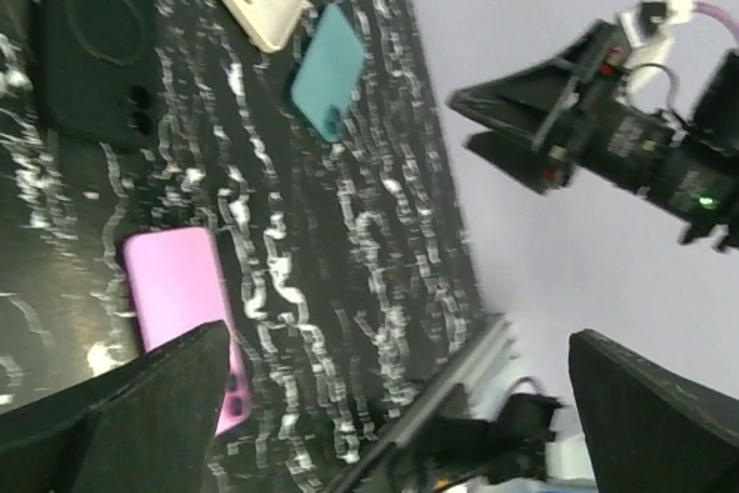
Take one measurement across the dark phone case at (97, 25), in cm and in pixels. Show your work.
Physical span ≈ 7.7 cm
Edges: (34, 27), (155, 25)
Span in pixels = √((155 − 34)² + (27 − 25)²) = 121 px
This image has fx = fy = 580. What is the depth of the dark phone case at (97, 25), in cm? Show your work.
Distance from the camera = focal length × physical span ÷ span in pixels = 580 × 7.7 ÷ 121 = 36.9 cm
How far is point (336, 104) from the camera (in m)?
0.579
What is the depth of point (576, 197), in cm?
82.6
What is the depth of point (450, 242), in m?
0.790
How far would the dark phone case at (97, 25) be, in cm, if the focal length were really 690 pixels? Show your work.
Distance from the camera = focal length × physical span ÷ span in pixels = 690 × 7.7 ÷ 121 = 43.9 cm
